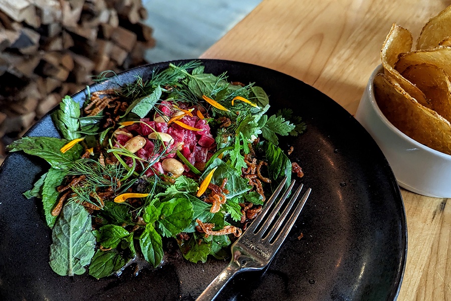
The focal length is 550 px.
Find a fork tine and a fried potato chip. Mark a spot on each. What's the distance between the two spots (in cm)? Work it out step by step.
Fork tine: pixel (291, 220), depth ≈ 34.3 cm
Fried potato chip: pixel (392, 54), depth ≈ 36.3 cm
Difference in the image plane ≈ 12.9 cm
Depth difference = 36.3 − 34.3 = 2.0 cm
Total distance = √(difference in the image plane² + depth difference²) = √(12.9² + 2.0²) = 13.1 cm
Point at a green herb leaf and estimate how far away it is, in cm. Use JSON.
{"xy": [47, 150], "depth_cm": 36.8}
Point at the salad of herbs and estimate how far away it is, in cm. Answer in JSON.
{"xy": [158, 169], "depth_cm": 36.7}
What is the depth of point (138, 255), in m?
0.339
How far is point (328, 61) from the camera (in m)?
0.473
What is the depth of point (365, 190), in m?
0.352
